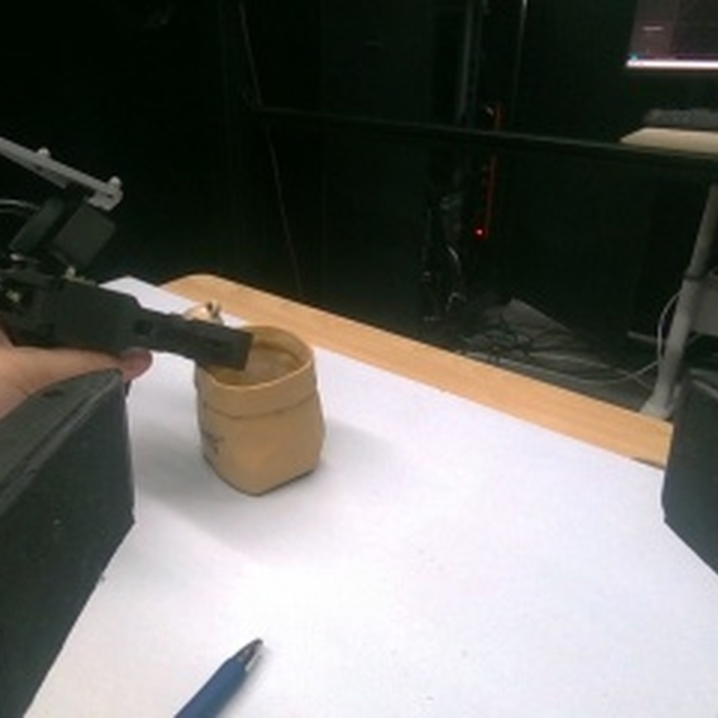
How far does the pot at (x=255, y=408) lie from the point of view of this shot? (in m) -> 0.357 meters
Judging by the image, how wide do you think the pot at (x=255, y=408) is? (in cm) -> 7.1 centimeters
